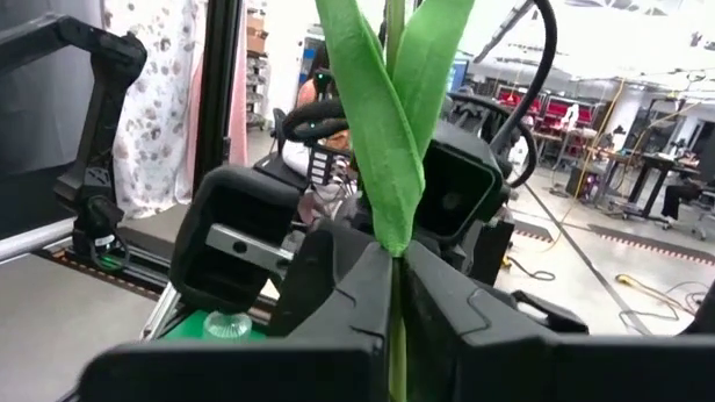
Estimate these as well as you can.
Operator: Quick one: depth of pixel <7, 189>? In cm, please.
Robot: around 199.5cm
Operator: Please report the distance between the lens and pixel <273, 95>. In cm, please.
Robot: around 579.3cm
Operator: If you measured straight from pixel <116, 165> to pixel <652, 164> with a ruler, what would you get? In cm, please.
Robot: around 621.5cm
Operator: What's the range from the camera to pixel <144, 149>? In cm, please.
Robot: around 269.4cm
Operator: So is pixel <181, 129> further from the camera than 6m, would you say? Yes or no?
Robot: no
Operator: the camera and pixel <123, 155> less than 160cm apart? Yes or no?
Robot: no
